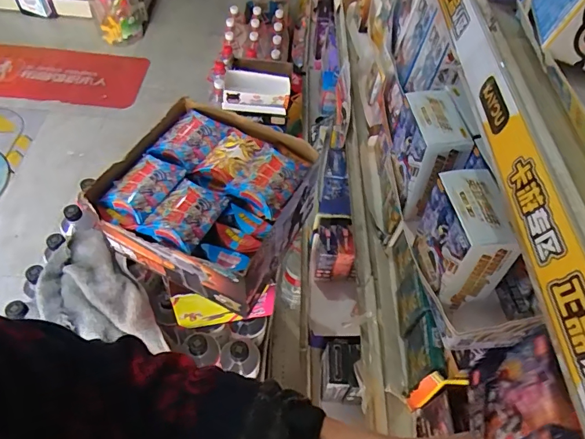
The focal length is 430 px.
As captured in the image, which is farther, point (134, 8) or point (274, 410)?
point (134, 8)

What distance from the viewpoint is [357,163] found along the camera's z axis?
0.785 meters

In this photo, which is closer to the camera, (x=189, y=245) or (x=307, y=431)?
(x=307, y=431)

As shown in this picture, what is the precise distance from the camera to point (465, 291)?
0.343m

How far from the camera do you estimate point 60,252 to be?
0.755 metres

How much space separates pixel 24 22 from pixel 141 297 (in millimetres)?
2056

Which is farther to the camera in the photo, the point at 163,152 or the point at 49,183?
the point at 49,183

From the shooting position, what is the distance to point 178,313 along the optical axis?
63.7 cm

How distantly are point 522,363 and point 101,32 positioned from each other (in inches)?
91.49

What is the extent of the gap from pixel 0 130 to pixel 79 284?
4.675 feet

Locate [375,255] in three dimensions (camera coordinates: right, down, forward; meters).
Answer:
(0.118, 0.051, 0.616)

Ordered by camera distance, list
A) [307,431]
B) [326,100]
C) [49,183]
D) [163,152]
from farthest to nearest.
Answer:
[49,183] > [326,100] > [163,152] > [307,431]

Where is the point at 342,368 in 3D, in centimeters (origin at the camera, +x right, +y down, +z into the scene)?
(8.4, 24.9, 72.3)

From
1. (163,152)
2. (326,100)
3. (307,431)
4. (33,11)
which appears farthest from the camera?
(33,11)

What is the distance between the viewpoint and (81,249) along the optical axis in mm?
762

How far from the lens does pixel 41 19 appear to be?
6.978 ft

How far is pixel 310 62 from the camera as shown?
1.456 m

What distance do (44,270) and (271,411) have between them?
60.0 cm

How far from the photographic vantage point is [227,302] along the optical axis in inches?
22.71

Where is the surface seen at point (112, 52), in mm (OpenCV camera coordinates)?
(-900, -831, 2159)

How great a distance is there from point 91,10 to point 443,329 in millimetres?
2367

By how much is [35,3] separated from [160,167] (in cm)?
208.5

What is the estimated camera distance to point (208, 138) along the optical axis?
0.620 m
